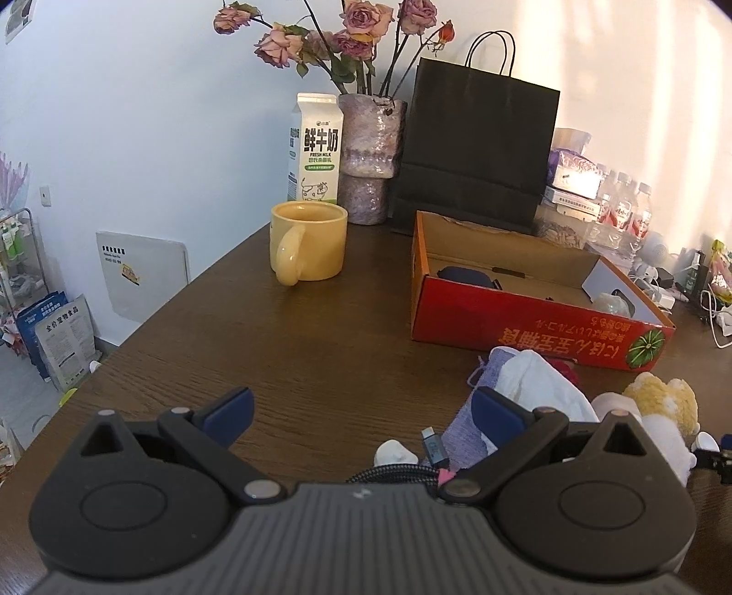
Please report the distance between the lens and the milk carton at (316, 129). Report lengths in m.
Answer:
The milk carton at (316, 129) sits 0.495 metres from the camera.
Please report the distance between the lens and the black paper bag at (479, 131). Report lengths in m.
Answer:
The black paper bag at (479, 131) sits 0.505 metres from the camera.
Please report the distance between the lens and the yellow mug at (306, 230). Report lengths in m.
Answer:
The yellow mug at (306, 230) sits 0.373 metres from the camera.
